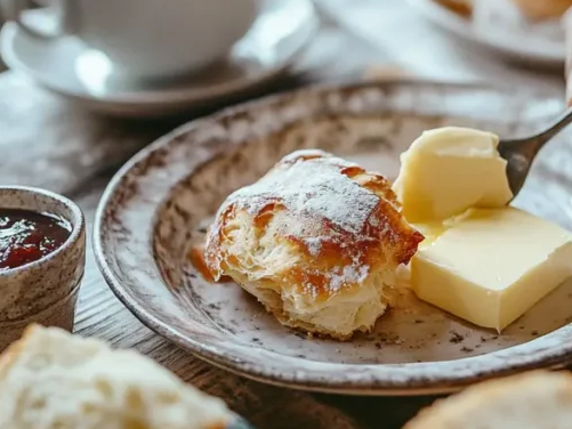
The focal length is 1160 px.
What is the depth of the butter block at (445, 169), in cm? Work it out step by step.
Edges: (392, 188), (510, 189)
True span ≈ 4.4 cm
Span in the image = sqrt((510 - 392)^2 + (189 - 188)^2) = 118 px
Depth = focal length * true span / span in the image = 1160 * 4.4 / 118 = 43.3 cm
